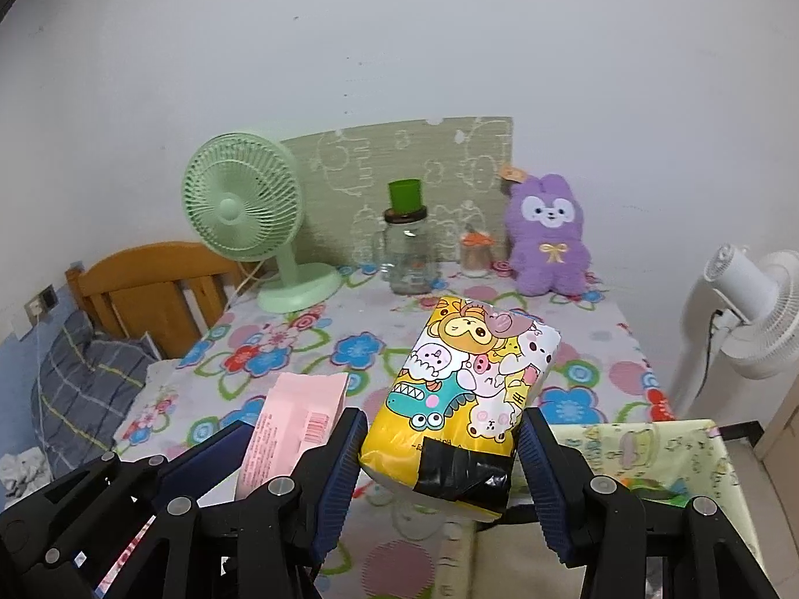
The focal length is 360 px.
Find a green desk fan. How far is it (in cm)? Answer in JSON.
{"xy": [247, 217], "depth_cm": 45.2}
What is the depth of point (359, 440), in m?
0.108
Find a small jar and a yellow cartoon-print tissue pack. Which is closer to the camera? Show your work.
Small jar: pixel (477, 252), depth ~ 61.2 cm
Yellow cartoon-print tissue pack: pixel (467, 386), depth ~ 11.6 cm
Depths: 11.6 < 61.2
Closer to the camera: yellow cartoon-print tissue pack
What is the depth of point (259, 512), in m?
0.064
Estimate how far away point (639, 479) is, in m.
0.237
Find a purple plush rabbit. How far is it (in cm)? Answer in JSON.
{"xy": [549, 241], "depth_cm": 54.2}
